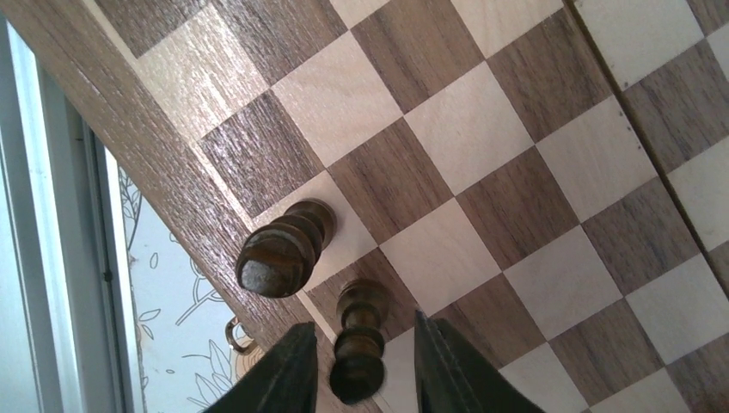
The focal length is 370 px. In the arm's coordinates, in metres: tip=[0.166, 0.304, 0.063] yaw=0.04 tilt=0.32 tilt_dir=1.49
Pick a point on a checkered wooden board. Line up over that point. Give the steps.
Checkered wooden board: pixel (436, 114)
Going straight down, the gripper lands at: (373, 341)
Offset right in the image ≈ 0.021 m
Offset up in the image ≈ 0.060 m
Image right, in the arm's axes = (cos(yaw), sin(yaw)) = (cos(0.04), sin(0.04)) = (0.999, 0.040)
Image up, in the arm's axes = (-sin(yaw), cos(yaw)) = (-0.040, 0.999)
Move = offset right * image right + offset up * image up = 0.021 * (0.999, 0.040) + 0.060 * (-0.040, 0.999) = (0.019, 0.061) m
Goal = tip + move = (0.166, 0.304) + (0.019, 0.061) = (0.185, 0.365) m
Distance to move = sqrt(0.019^2 + 0.061^2) = 0.064 m
Already lined up (within 0.02 m)? 0.064 >= 0.02, so no
